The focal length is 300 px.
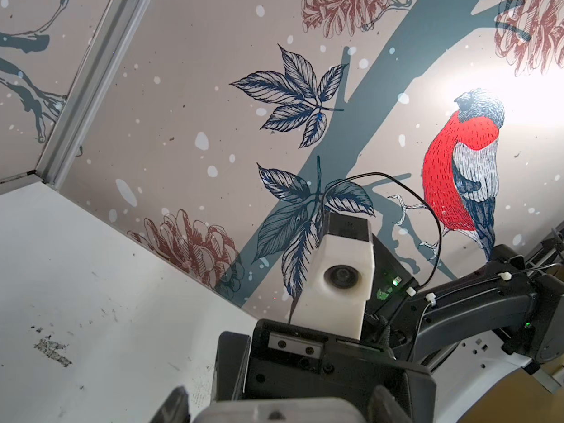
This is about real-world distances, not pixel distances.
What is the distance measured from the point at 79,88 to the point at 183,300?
42.9cm

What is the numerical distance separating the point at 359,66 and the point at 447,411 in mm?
558

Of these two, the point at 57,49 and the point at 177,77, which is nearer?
the point at 57,49

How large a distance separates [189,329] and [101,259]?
191 millimetres

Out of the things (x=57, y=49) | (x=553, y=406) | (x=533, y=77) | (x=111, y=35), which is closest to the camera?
(x=57, y=49)

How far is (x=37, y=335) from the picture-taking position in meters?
0.363

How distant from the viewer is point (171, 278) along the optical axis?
2.013ft

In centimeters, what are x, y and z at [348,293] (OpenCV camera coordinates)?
(4.0, 4.7, 18.4)

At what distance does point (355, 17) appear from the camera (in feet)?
1.890

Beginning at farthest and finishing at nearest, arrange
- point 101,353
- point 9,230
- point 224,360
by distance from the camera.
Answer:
point 9,230 → point 101,353 → point 224,360

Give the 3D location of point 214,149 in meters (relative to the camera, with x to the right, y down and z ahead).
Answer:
(-0.143, -0.121, 0.646)

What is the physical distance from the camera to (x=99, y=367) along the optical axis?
0.382 metres

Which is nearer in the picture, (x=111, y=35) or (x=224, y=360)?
(x=224, y=360)

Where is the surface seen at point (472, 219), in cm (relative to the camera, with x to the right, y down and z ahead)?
(43.9, 1.9, 71.1)

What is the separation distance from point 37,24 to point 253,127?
357 millimetres

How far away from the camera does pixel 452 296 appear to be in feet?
1.131

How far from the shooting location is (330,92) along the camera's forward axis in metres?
0.615

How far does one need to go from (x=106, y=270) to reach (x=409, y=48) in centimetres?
66.9

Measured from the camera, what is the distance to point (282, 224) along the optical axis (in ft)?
2.304

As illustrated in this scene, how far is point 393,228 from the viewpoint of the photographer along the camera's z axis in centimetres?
71.2

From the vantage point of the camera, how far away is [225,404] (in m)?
0.083

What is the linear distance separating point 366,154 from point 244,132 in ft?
0.853

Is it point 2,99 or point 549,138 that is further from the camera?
point 549,138
